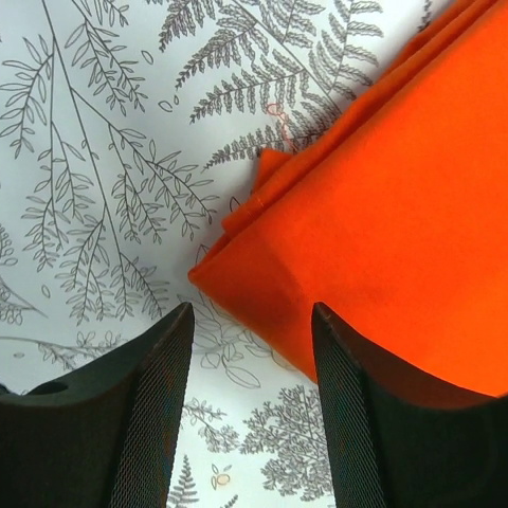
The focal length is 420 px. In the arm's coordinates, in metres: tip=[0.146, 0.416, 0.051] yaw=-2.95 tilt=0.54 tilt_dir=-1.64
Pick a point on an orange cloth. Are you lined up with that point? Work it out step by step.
Orange cloth: pixel (435, 217)
Spot straight below the gripper: (246, 296)
Gap right in the image ≈ 0.073 m
Gap up in the image ≈ 0.030 m
Image right, in the arm's axes = (cos(yaw), sin(yaw)) = (cos(-2.95), sin(-2.95)) = (-0.982, -0.190)
Image up, in the arm's axes = (-sin(yaw), cos(yaw)) = (0.190, -0.982)
Move = gap right · image right + gap up · image up = 0.073 · (-0.982, -0.190) + 0.030 · (0.190, -0.982) = (-0.066, -0.043) m
Goal = tip + move = (0.146, 0.416) + (-0.066, -0.043) = (0.080, 0.373) m
Distance to move = √((-0.066)² + (-0.043)²) = 0.079 m
Lined up (within 0.02 m)? 0.079 ≥ 0.02, so no
